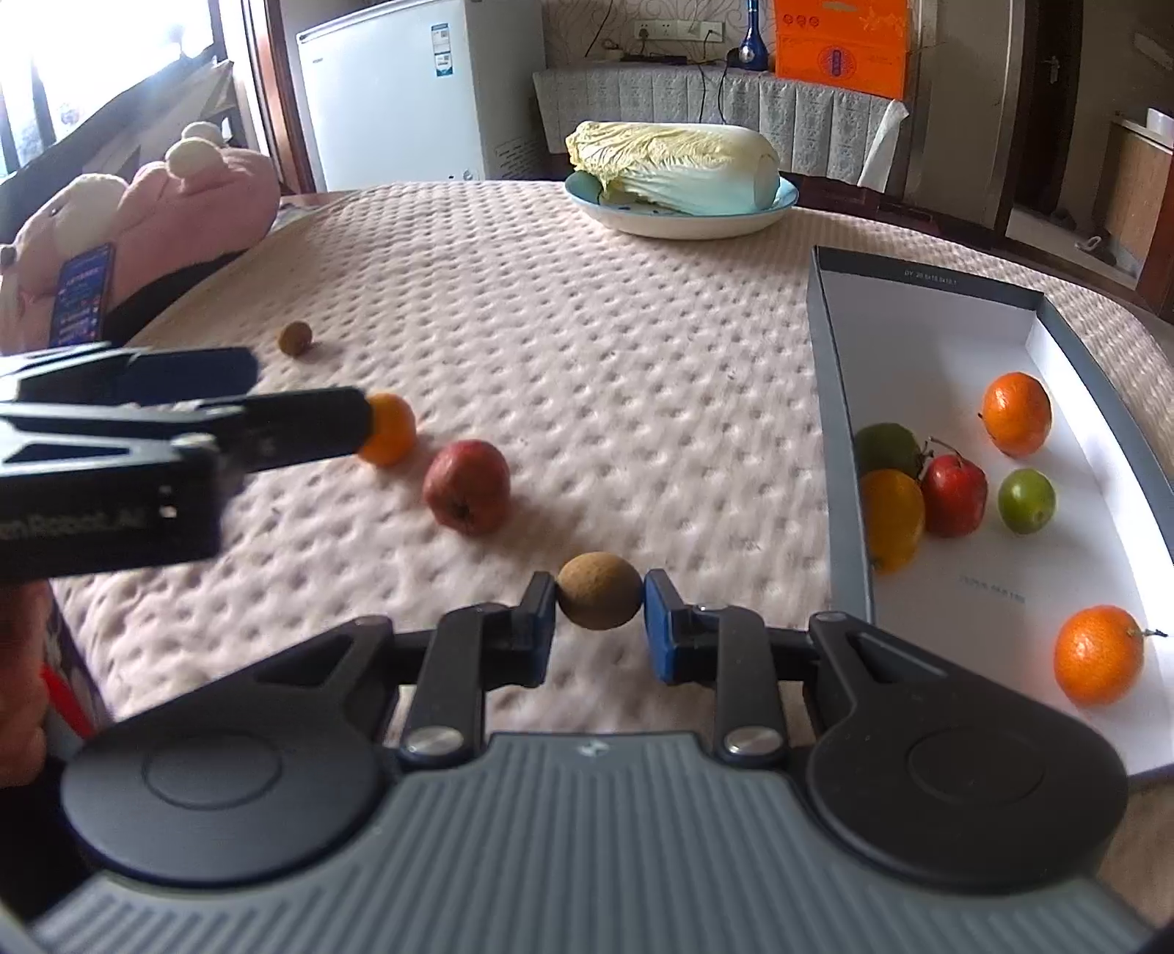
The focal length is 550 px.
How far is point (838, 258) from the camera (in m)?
0.297
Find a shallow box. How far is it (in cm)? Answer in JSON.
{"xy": [910, 343], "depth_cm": 28.4}
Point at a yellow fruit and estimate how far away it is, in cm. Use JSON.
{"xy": [890, 494], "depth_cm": 16.7}
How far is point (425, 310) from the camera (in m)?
0.354
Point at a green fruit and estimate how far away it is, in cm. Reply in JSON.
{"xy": [1025, 494], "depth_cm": 17.1}
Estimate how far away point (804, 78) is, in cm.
129.2
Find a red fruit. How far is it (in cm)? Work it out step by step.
Pixel: (467, 481)
Edge pixels: (466, 440), (466, 534)
Size in pixels = 534 - 440 = 94 px
True size ≈ 3.6 cm
Distance = focal length · true size / size in pixels = 550 · 3.6 / 94 = 21.1 cm
